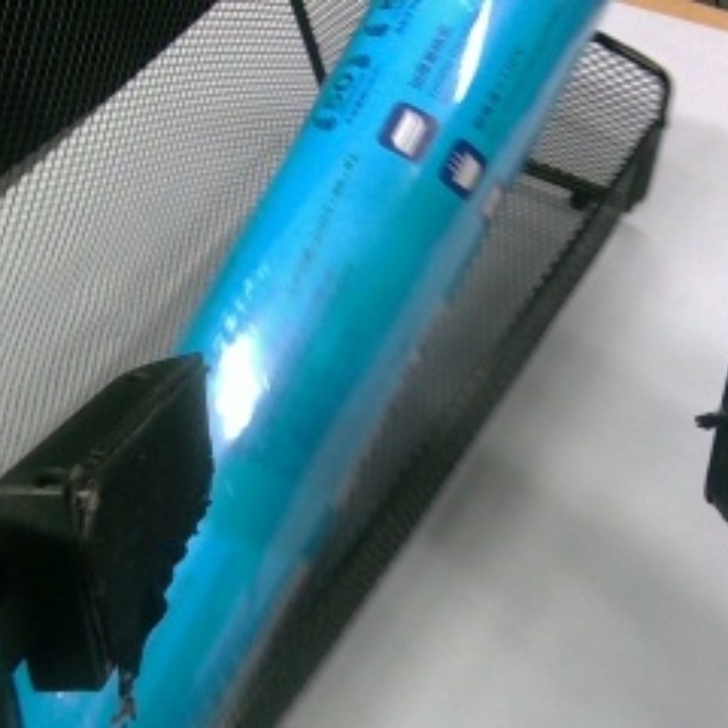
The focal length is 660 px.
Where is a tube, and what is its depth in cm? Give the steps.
Pixel: (359, 304)
Opposite edges: (212, 283), (398, 379)
Size in pixels = √((398 - 212)² + (379 - 283)²) = 209 px
Real size ≈ 5.4 cm
Depth = focal length · real size / size in pixels = 660 · 5.4 / 209 = 17.1 cm
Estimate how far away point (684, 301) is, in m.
0.258
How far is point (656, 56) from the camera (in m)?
0.319
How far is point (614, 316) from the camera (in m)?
0.260
